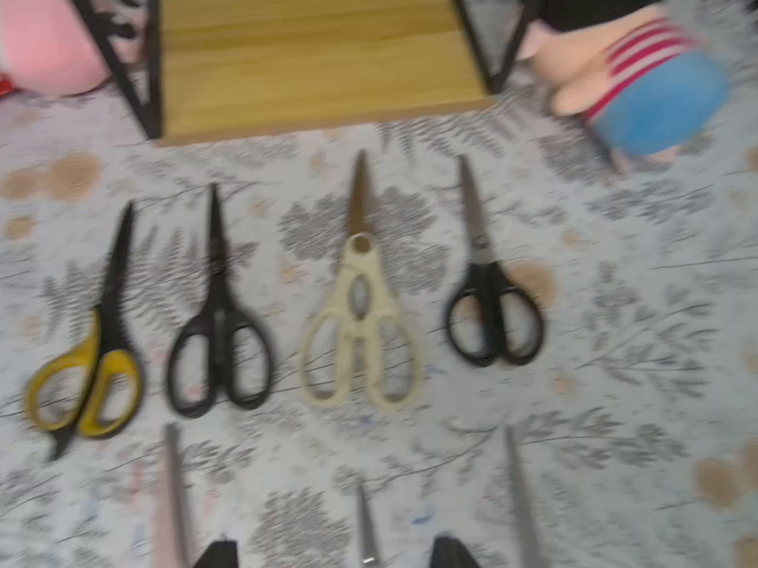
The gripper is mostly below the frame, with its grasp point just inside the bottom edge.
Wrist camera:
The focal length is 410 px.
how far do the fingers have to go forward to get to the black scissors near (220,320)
0.196 m
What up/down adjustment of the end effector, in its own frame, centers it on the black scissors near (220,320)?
0.035 m down
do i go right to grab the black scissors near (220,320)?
No
